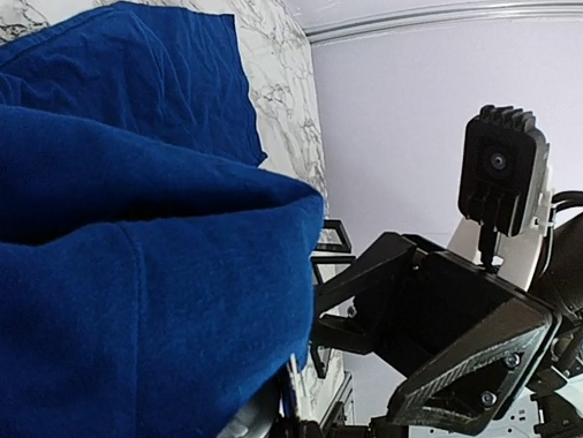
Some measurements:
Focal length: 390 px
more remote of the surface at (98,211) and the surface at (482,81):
surface at (482,81)
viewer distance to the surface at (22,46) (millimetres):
148
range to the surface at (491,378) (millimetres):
140
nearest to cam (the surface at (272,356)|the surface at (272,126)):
surface at (272,356)
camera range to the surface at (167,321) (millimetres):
77
